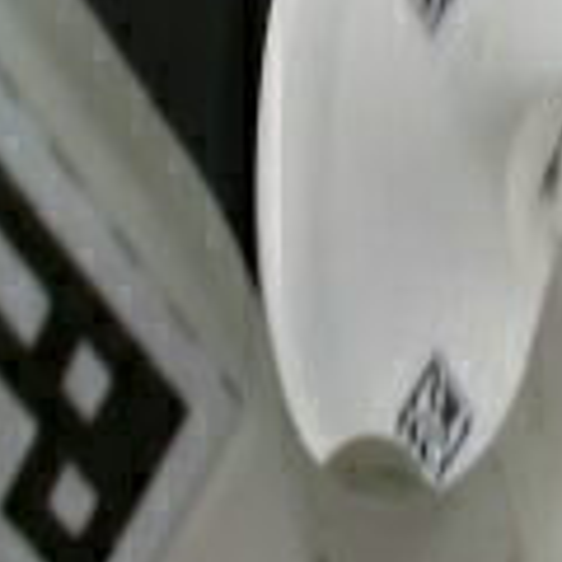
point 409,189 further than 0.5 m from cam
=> No
